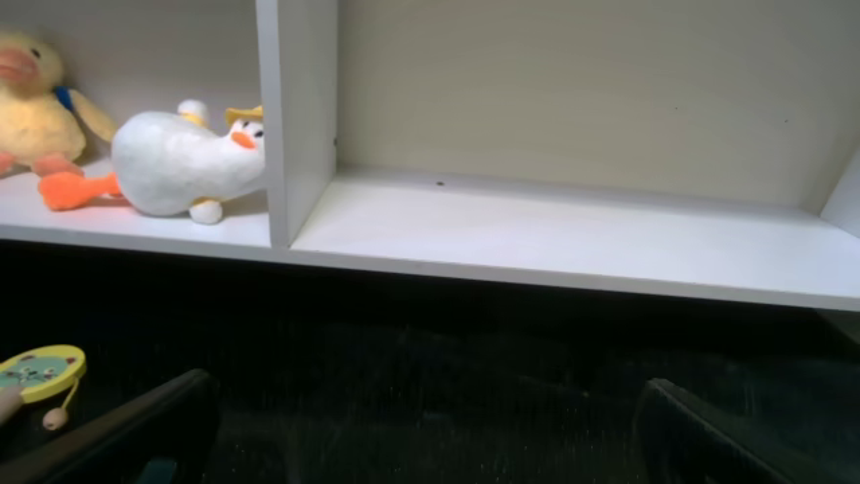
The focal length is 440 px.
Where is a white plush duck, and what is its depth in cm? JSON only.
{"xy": [186, 168], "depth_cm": 30.2}
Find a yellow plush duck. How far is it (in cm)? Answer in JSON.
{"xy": [43, 141], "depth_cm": 36.1}
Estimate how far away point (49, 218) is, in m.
0.312
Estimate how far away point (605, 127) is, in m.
0.460
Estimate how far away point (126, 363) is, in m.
0.322
